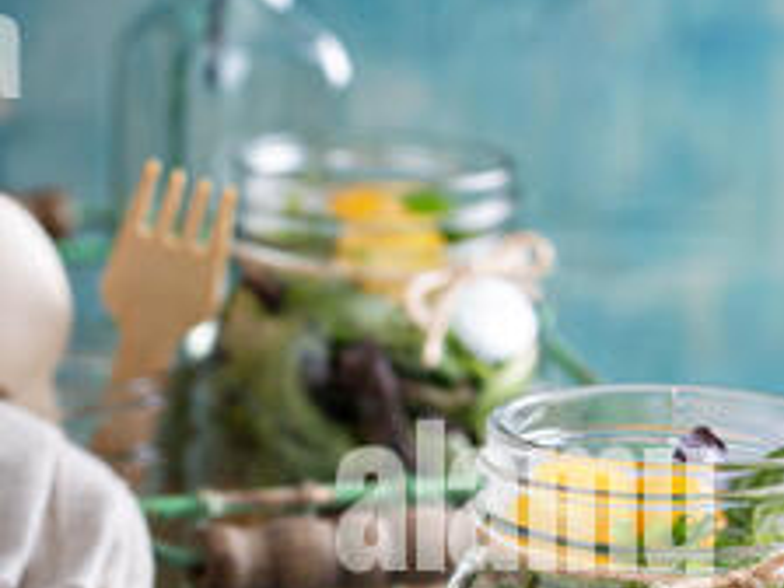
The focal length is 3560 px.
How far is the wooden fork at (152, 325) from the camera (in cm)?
91.6
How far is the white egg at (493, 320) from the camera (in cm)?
90.3
